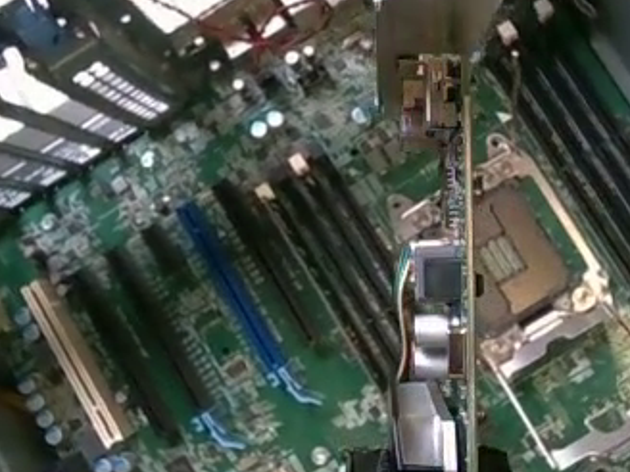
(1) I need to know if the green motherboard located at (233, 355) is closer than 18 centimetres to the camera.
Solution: no
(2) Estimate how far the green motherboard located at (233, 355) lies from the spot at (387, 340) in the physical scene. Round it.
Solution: around 7 centimetres
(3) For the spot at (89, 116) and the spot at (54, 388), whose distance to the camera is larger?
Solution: the spot at (54, 388)
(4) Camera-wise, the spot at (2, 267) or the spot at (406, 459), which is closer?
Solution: the spot at (406, 459)
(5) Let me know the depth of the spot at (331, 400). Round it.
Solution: around 36 centimetres
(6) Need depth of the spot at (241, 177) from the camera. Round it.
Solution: around 37 centimetres
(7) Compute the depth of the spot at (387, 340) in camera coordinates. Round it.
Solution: around 36 centimetres
